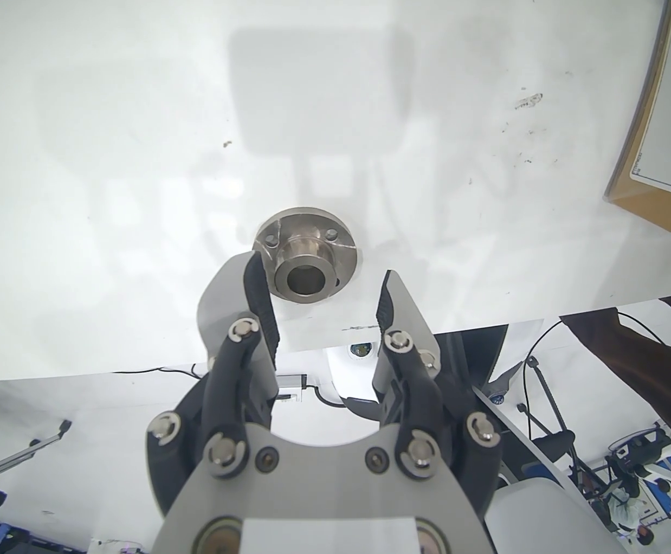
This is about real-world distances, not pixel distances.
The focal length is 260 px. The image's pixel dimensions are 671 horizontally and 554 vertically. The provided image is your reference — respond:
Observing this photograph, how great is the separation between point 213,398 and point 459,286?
160 mm

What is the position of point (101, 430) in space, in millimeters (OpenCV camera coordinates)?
(-1306, 860, 1300)

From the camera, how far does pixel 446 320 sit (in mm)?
190

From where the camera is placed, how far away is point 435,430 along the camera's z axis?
0.066 metres

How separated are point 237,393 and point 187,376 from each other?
130.4cm

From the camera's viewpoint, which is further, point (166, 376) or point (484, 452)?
point (166, 376)

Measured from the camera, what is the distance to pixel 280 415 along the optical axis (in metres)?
1.341

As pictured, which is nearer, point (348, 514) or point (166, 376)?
point (348, 514)

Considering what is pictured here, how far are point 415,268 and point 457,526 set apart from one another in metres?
0.125

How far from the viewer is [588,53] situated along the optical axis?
0.105 meters

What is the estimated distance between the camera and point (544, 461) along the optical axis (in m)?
0.487

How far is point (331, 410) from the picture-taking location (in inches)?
54.08

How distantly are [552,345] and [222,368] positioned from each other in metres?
1.860

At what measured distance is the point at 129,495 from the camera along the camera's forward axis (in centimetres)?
171.1

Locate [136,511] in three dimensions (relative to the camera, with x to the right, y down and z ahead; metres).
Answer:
(-1.585, 1.872, 1.815)

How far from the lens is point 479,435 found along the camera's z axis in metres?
0.068

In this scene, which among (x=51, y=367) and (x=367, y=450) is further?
(x=51, y=367)
